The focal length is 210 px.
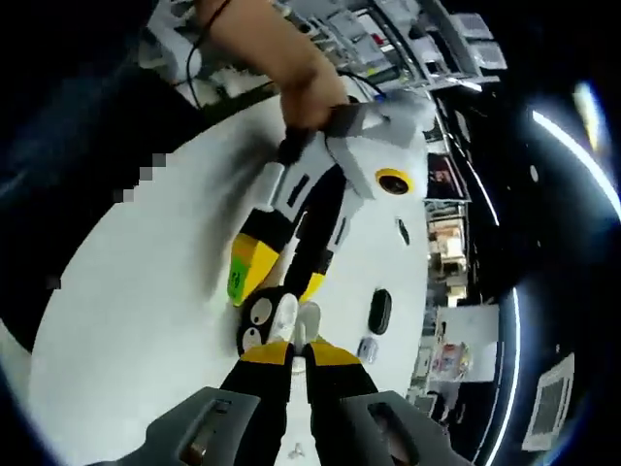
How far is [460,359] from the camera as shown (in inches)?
92.87

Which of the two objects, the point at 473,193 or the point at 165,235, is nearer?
the point at 165,235

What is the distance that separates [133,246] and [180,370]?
0.095 metres

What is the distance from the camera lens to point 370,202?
0.409 metres

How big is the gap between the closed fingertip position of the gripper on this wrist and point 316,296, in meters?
0.113

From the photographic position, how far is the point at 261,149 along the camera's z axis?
198 mm

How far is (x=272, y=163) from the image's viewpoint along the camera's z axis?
121 mm

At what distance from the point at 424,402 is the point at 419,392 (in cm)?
15.7

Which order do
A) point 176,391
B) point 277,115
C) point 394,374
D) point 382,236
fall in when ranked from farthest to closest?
point 394,374 → point 382,236 → point 277,115 → point 176,391

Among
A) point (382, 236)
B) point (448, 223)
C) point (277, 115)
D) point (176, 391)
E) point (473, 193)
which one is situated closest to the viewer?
point (176, 391)

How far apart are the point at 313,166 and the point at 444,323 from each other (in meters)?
5.419

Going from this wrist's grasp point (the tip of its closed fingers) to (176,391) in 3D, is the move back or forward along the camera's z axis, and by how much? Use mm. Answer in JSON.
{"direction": "back", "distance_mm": 24}

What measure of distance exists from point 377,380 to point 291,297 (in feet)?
1.349

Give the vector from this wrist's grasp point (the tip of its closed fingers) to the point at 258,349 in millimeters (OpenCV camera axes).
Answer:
(-34, -2, -33)

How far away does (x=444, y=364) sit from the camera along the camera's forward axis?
8.108 ft

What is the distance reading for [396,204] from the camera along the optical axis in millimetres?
594

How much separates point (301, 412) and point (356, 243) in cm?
27.3

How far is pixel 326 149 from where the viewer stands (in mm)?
132

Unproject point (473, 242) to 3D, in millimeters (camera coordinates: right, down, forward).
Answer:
(4453, -104, 3942)

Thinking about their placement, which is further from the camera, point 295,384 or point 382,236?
point 382,236

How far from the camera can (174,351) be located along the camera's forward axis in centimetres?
11.2

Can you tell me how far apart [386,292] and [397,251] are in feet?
0.678

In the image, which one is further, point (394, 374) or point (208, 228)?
point (394, 374)

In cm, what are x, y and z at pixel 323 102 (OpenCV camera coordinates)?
(1.6, -11.0, 12.8)

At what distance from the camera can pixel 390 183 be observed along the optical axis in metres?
0.124

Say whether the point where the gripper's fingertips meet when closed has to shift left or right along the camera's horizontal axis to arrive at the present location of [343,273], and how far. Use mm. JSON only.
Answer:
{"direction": "right", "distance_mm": 49}

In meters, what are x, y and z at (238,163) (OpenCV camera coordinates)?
(-0.060, -0.077, 0.174)
